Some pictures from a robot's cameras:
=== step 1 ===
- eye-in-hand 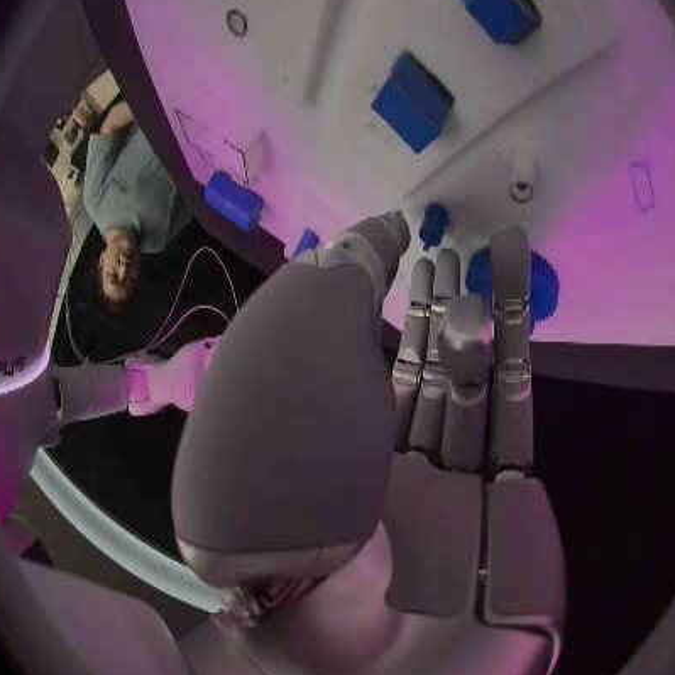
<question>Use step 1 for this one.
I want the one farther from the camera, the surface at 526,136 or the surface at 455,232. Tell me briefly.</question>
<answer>Probably the surface at 455,232.</answer>
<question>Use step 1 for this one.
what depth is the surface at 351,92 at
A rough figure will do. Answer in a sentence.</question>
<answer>It's 8 cm away.</answer>
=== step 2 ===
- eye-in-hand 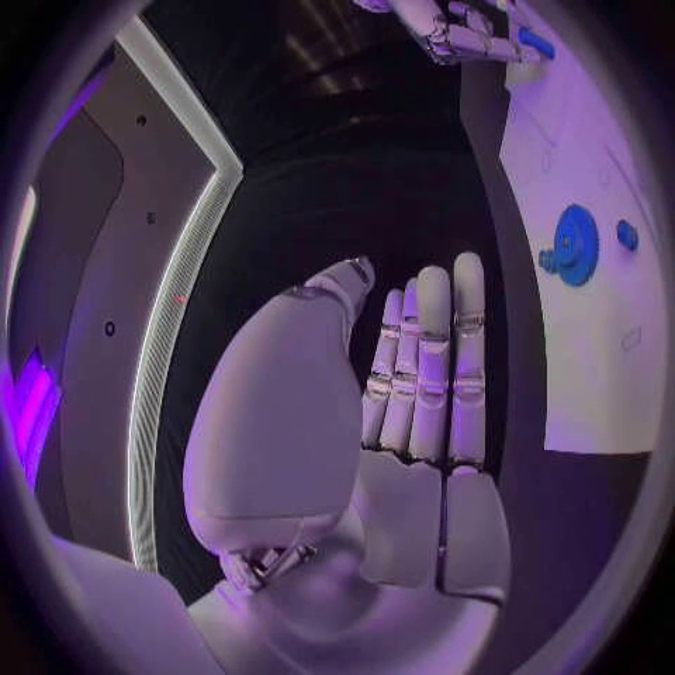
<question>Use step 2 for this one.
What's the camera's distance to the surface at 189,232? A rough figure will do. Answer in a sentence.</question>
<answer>It's roughly 120 cm from the lens.</answer>
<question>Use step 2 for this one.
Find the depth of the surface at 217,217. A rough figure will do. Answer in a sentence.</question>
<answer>It's 132 cm away.</answer>
